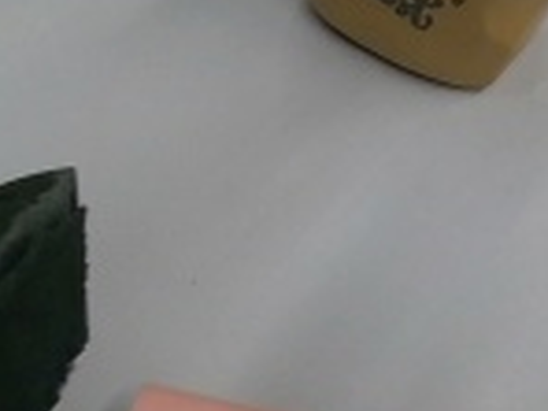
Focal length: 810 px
If I'm looking through this camera, how far away is the spot at (x=138, y=194)? Answer: 23.5cm.
Checking: how far is the spot at (x=83, y=368) from my camera right now? Answer: 20.7cm.
Quick check: how far is the spot at (x=138, y=194) from the spot at (x=109, y=20)? Answer: 7.1cm.
is the spot at (x=220, y=231) further away than 40cm from cam Answer: No.
Need depth of the spot at (x=135, y=38) from the camera. Answer: 26.7cm.
What is the Euclidean distance between the spot at (x=512, y=157) and the spot at (x=175, y=231)? Answer: 10.6cm.
The spot at (x=175, y=231) closer than 10cm to the lens? Answer: No.
Estimate the distance that separates the spot at (x=83, y=368) and the spot at (x=135, y=38). Answer: 11.4cm.
